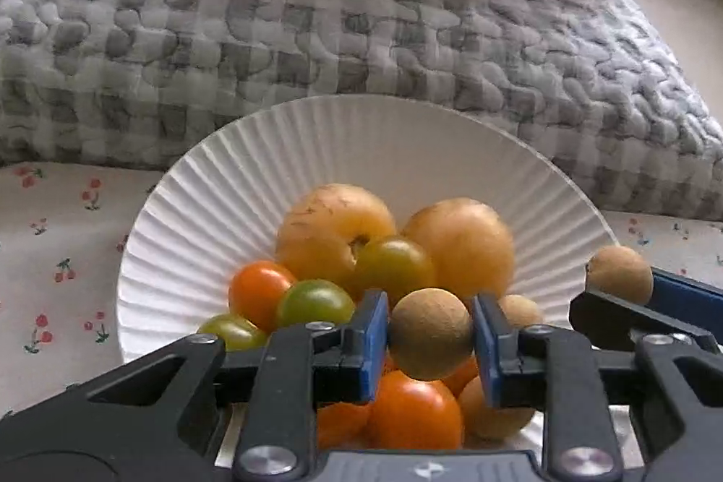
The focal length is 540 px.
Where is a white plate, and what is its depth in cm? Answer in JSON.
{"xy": [210, 219], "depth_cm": 21.2}
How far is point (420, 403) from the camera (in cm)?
16.7
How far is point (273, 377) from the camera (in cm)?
8.1
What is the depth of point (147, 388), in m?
0.08
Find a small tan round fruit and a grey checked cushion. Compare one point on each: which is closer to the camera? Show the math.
Small tan round fruit: pixel (430, 323), depth: about 13.9 cm
Grey checked cushion: pixel (113, 39), depth: about 22.9 cm
Comparison: 13.9 < 22.9
Answer: small tan round fruit
